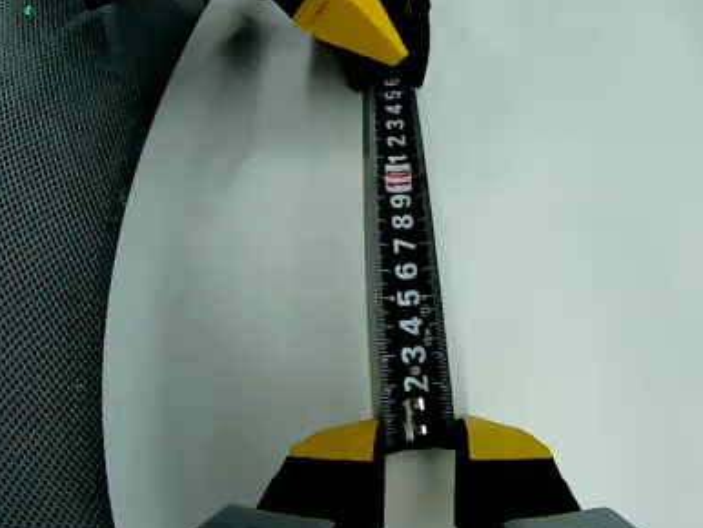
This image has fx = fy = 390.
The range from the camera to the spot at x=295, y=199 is 169mm.
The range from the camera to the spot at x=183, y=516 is 132mm.
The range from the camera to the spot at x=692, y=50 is 157mm.
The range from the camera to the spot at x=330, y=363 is 142mm.
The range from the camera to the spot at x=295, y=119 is 185mm.
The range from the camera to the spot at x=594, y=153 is 146mm.
